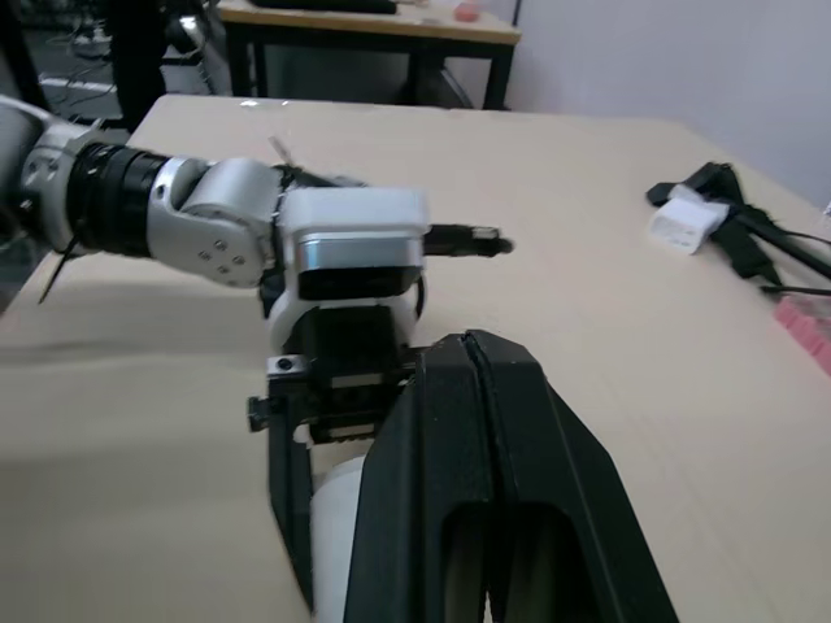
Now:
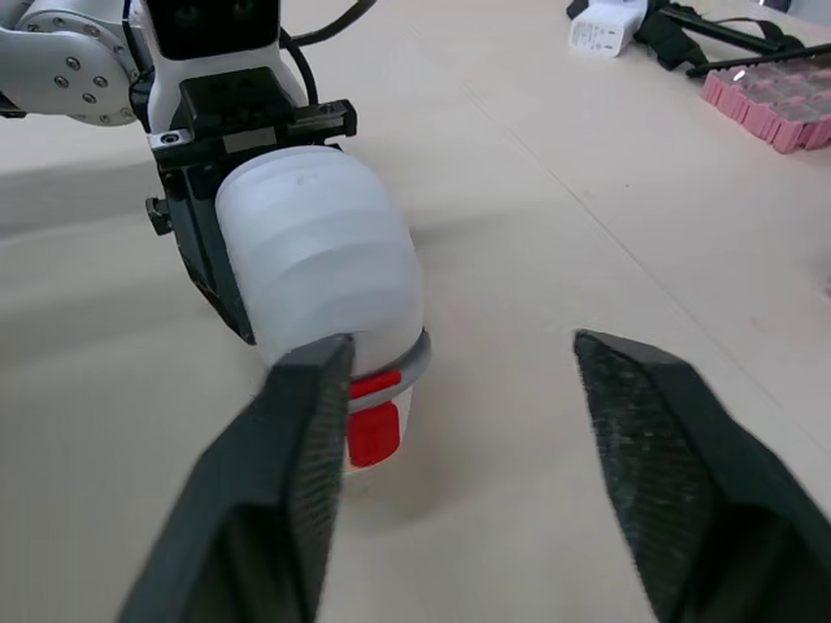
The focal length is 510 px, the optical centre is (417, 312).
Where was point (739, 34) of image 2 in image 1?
[809, 256]
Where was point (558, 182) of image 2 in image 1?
[627, 395]
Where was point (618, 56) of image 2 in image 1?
[694, 254]
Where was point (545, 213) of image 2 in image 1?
[612, 431]
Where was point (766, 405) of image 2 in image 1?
out of view
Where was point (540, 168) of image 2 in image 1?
[610, 374]
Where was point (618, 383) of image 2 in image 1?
on the gripper
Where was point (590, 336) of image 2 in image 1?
on the gripper
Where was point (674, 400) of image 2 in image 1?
on the gripper
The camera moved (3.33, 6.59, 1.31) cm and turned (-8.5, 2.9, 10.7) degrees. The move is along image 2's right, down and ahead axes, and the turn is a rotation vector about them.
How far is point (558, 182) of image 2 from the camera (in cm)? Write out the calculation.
Same point in image 1: (627, 395)
Lens distortion: small
With the camera's turn undone = (627, 395) rotated by (8.5, -2.9, -10.7) degrees = (601, 281)
Disparity in y = 281 - 182 = 99 px
Pixels from centre = 281 - 312 = -31 px
Depth = (focal length * move down - pixels from centre * move ahead) / disparity = (510 * 6.59 - (-31) * 1.31) / 99 = (3360.9 - (-40.61)) / 99 = 3401.51 / 99 = 34.4 cm
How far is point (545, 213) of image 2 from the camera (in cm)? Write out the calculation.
Same point in image 1: (612, 431)
Lens distortion: small
With the camera's turn undone = (612, 431) rotated by (8.5, -2.9, -10.7) degrees = (591, 318)
Disparity in y = 318 - 213 = 105 px
Pixels from centre = 318 - 312 = 6 px
Depth = (focal length * move down - pixels from centre * move ahead) / disparity = (510 * 6.59 - 6 * 1.31) / 105 = (3360.9 - 7.86) / 105 = 3353.04 / 105 = 31.9 cm
